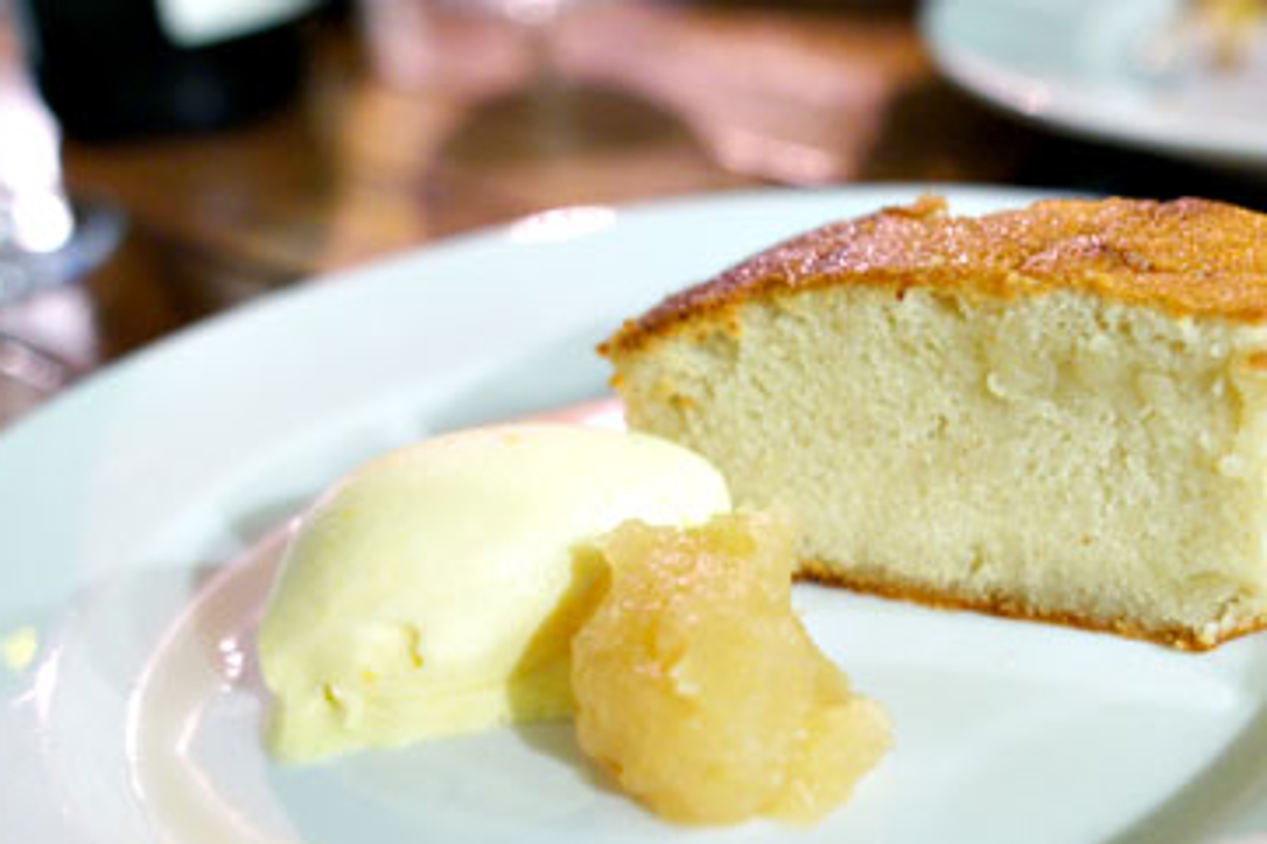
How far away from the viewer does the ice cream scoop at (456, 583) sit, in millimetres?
319

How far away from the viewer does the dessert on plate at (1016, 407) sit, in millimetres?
336

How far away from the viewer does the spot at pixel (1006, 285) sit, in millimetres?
324

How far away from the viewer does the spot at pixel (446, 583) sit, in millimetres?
319

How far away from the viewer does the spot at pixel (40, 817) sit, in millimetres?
296

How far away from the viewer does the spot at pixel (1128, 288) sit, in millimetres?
318

